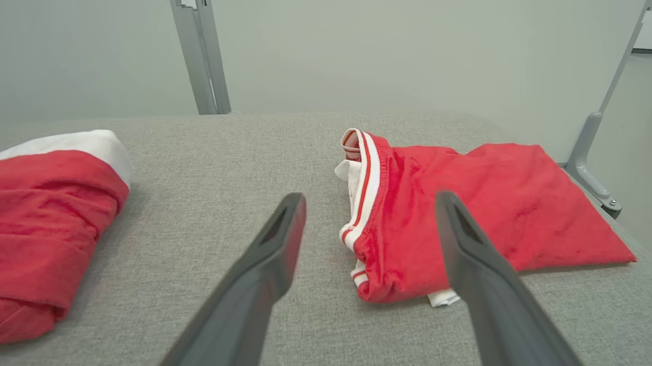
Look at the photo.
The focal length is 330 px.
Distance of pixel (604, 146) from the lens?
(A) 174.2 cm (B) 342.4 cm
A
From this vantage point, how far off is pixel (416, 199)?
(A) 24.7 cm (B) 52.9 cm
A
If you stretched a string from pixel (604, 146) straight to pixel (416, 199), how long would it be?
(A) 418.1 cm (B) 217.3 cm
B
